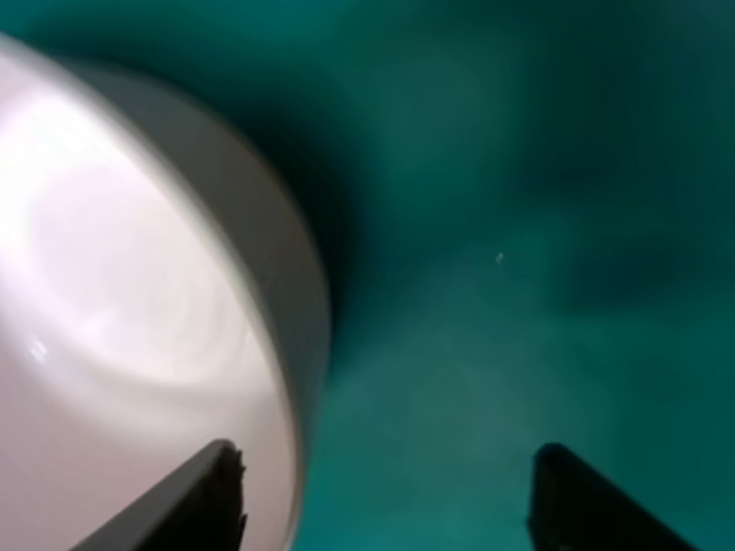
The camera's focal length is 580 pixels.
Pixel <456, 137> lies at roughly 108 mm from the camera.
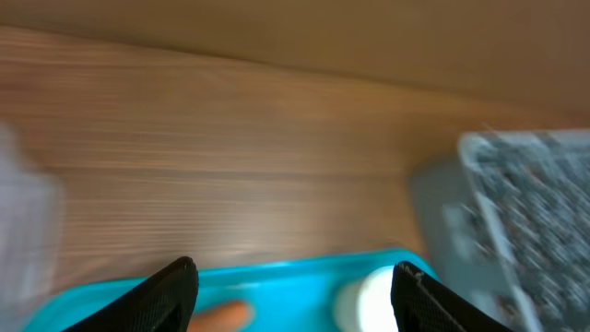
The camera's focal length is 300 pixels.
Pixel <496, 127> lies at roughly 531 mm from the camera.
